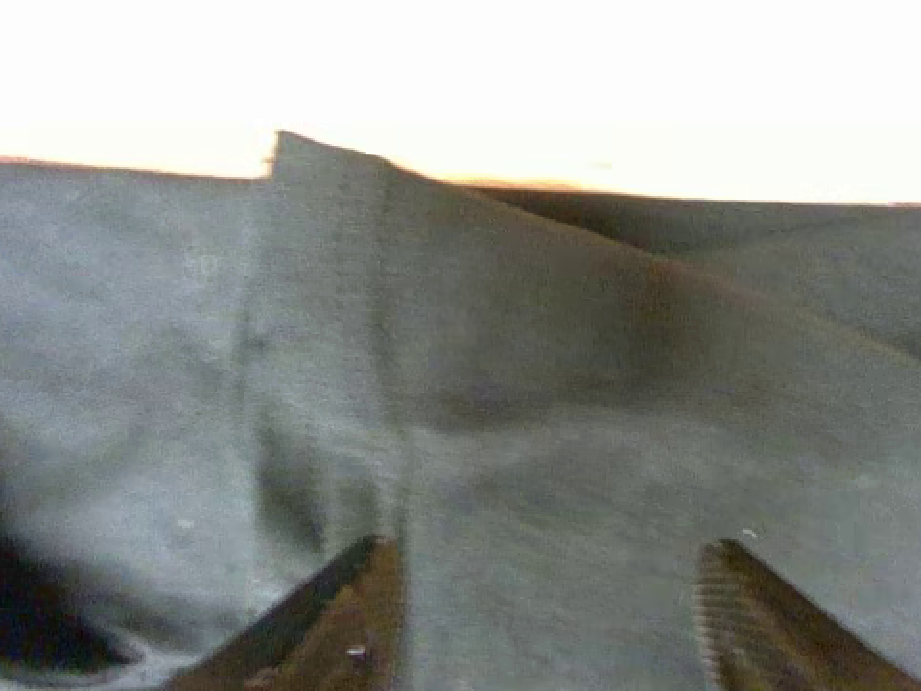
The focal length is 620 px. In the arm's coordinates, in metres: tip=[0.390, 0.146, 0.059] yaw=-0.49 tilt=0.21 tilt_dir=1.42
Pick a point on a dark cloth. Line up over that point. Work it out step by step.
Dark cloth: at (666, 365)
Where the gripper would land: (561, 441)
Offset right in the picture ≈ 0.023 m
Offset up in the picture ≈ 0.018 m
Picture right, in the arm's axes = (cos(yaw), sin(yaw)) = (cos(-0.49), sin(-0.49)) = (0.882, -0.471)
Picture up, in the arm's axes = (-sin(yaw), cos(yaw)) = (0.471, 0.882)
Move = offset right × picture right + offset up × picture up = 0.023 × (0.882, -0.471) + 0.018 × (0.471, 0.882) = (0.029, 0.005) m
Target = tip + move = (0.390, 0.146) + (0.029, 0.005) = (0.419, 0.151) m
Length of the move = √(0.029² + 0.005²) = 0.029 m
Lined up before the move (within 0.02 m)? 0.029 ≥ 0.02, so no
